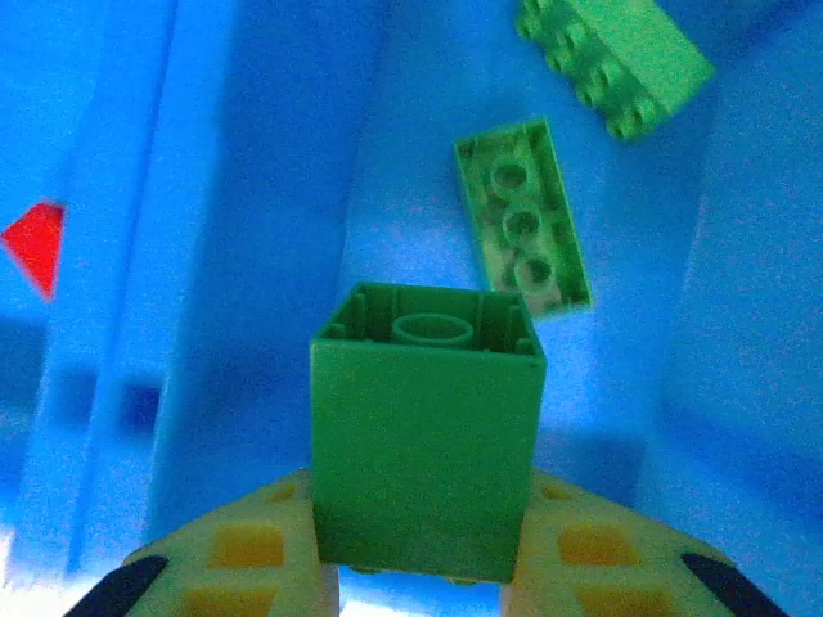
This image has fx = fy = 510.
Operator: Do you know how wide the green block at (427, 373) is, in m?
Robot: 0.030 meters
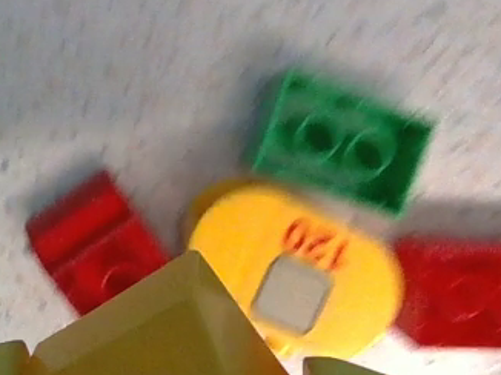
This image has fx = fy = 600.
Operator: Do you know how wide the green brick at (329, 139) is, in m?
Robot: 0.030 meters
